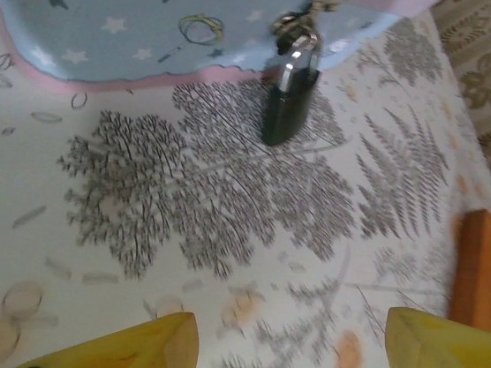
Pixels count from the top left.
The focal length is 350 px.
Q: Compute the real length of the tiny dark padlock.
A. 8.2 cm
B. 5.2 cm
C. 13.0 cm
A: B
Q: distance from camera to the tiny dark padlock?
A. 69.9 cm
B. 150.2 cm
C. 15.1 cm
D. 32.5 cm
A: C
